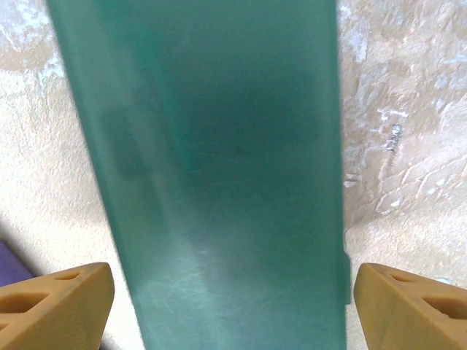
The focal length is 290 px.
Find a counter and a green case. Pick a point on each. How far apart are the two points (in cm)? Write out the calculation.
Counter: at (408, 109), depth ≈ 9.6 cm
Green case: at (220, 183), depth ≈ 10.5 cm
Offset across the image ≈ 6.8 cm
Depth offset = 10.5 − 9.6 = 0.9 cm
Total distance = √(offset across the image² + depth offset²) = √(6.8² + 0.9²) = 6.9 cm
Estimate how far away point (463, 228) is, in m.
0.108
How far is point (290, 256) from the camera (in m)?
0.113
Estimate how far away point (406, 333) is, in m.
0.068
